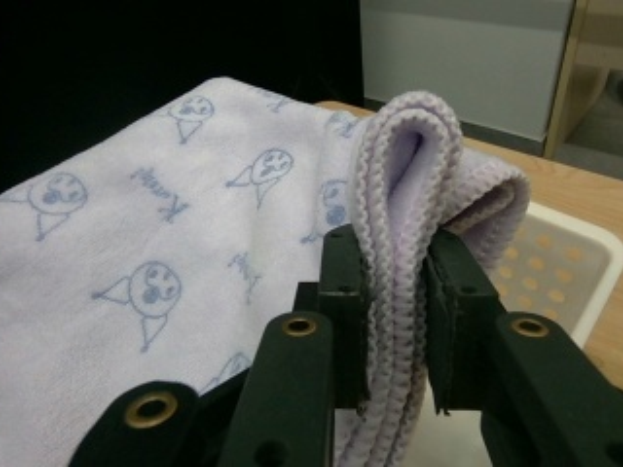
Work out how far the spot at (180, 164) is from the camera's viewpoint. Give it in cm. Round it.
17 cm
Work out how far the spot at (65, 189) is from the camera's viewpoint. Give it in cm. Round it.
17 cm
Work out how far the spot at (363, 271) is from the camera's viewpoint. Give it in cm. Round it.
9 cm
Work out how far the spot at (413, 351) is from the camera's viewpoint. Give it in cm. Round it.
9 cm
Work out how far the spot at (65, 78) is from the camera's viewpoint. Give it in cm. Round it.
83 cm
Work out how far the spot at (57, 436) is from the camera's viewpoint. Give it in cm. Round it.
11 cm
